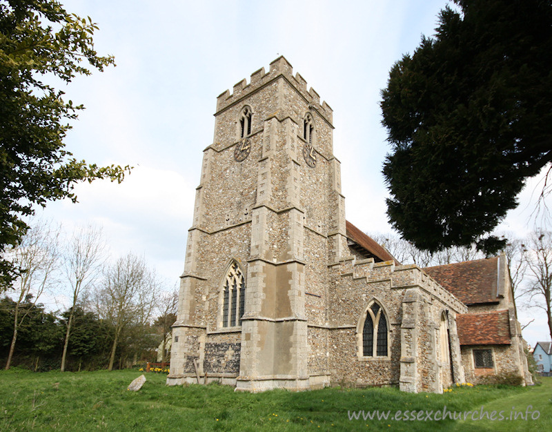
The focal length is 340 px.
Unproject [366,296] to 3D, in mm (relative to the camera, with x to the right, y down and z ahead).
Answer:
(4165, 3718, 15727)

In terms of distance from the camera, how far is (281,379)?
534 inches

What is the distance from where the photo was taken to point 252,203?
17000 millimetres

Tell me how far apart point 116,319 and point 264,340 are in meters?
18.9

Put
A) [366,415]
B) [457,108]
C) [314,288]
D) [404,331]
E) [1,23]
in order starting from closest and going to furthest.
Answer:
[1,23], [457,108], [366,415], [404,331], [314,288]

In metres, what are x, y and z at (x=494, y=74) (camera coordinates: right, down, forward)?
(3.75, -2.42, 5.84)

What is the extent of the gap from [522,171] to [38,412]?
37.3 feet

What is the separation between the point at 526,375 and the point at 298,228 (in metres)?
15.3

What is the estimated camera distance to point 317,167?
64.6 feet

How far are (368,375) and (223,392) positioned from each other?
629 centimetres

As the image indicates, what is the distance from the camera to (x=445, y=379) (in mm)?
15477

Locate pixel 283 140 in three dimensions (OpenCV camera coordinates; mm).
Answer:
(414, -3941, 17734)

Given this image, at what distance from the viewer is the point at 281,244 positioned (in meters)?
15.7

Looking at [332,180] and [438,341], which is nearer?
[438,341]

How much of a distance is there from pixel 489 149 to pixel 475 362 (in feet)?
54.7

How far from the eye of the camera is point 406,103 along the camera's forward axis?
7.32 metres

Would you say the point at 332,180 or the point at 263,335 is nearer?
the point at 263,335

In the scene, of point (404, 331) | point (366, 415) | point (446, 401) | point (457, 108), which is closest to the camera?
point (457, 108)

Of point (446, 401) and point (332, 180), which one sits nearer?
point (446, 401)

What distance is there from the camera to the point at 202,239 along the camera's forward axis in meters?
18.0

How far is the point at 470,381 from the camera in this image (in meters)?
17.8

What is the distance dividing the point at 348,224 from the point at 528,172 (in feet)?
58.6

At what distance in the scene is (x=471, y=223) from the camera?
23.4 ft
